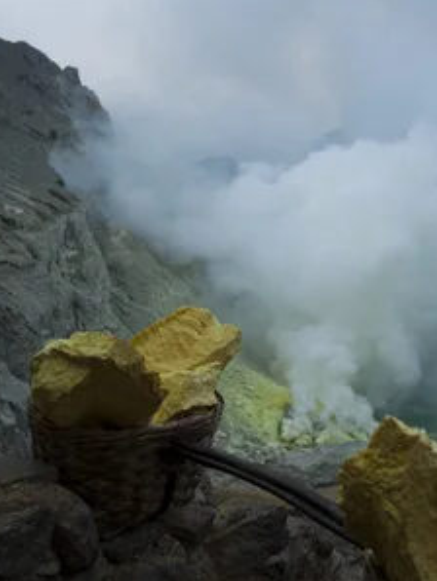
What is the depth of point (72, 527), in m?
2.13
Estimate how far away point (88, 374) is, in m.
2.29
